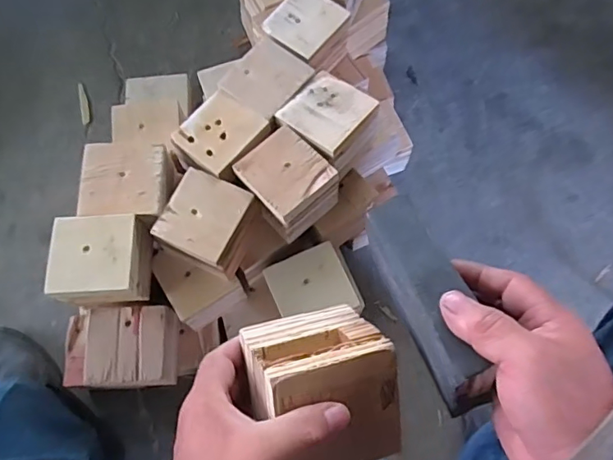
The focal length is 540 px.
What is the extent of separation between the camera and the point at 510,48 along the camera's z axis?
97.1 centimetres

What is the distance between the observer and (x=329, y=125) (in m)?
0.637

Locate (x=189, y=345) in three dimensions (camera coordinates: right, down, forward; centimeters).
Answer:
(-15.7, 15.4, 71.3)

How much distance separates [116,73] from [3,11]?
0.875ft

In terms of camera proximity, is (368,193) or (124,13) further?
(124,13)

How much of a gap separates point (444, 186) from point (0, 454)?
0.681 metres

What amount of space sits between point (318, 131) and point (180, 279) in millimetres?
248

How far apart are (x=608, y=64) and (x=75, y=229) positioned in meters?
0.923

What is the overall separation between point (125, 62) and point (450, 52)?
0.594 meters

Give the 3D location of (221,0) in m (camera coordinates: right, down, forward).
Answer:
(-0.163, -0.441, 1.028)

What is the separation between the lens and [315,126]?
0.639 metres

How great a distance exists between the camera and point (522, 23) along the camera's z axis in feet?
3.244

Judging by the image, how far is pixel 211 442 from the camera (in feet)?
1.095

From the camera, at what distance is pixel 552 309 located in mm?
331

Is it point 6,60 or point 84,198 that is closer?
point 84,198

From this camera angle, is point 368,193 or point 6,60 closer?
point 368,193

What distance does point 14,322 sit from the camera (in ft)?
2.638

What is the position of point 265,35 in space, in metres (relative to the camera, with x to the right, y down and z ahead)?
(-0.054, -0.254, 0.700)

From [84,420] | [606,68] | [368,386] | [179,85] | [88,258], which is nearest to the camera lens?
[368,386]

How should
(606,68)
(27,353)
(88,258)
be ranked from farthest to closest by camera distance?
(606,68) → (27,353) → (88,258)

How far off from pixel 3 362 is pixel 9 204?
0.925ft

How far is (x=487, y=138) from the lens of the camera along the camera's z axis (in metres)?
0.899

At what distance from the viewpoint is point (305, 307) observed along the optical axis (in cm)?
65.8
